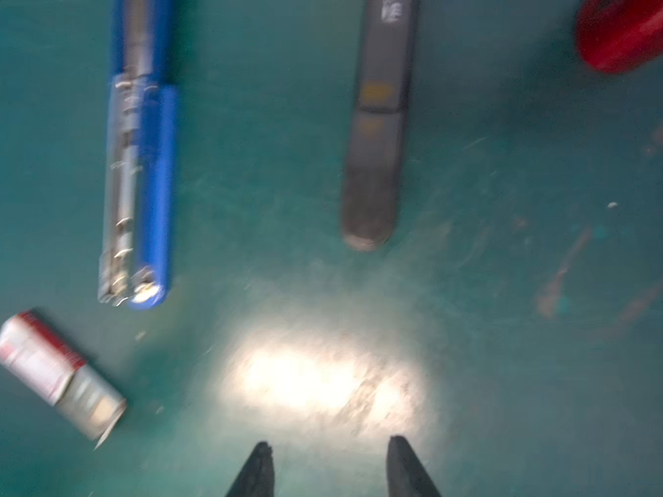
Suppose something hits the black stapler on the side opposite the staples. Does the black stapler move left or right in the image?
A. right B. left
B
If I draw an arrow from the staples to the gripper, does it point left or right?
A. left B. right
B
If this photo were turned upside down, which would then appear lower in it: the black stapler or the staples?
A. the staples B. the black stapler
B
